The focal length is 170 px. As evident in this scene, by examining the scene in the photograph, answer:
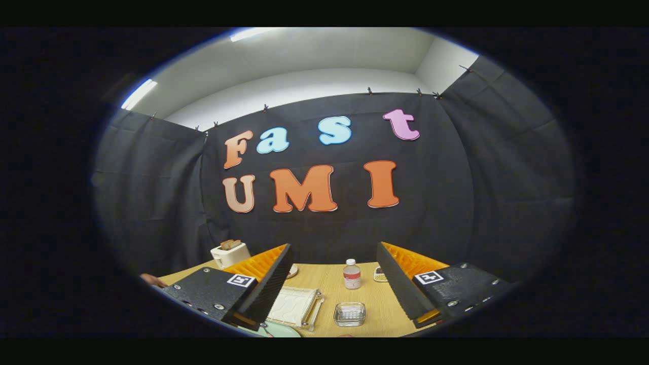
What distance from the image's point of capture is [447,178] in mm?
707

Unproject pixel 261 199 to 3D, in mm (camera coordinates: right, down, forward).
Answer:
(-377, 69, 872)

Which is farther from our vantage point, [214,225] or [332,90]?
[332,90]

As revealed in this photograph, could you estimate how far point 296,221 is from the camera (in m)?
0.821

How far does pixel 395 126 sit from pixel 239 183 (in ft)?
3.195

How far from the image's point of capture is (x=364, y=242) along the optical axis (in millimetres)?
747

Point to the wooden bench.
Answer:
(375, 314)

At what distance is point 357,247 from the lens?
75.1cm

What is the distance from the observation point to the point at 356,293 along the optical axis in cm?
51.6

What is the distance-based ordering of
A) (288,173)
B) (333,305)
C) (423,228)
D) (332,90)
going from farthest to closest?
(332,90), (288,173), (423,228), (333,305)

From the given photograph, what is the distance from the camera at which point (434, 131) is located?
743mm

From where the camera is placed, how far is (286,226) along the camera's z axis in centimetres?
83.0

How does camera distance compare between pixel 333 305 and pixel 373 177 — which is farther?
pixel 373 177

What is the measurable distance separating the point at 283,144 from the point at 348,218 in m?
0.576

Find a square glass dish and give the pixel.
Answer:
[349, 314]

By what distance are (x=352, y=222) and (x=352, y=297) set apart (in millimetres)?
396

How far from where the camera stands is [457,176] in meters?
0.696

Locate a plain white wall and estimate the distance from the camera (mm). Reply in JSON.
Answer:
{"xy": [304, 86], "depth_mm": 1245}

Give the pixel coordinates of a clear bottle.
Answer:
(352, 274)

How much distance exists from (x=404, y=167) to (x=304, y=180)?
0.505 metres

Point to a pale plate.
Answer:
[281, 330]

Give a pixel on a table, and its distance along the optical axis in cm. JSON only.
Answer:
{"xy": [329, 289], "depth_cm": 56.8}

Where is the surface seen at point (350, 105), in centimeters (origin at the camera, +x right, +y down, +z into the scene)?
(12.4, -54.6, 83.3)
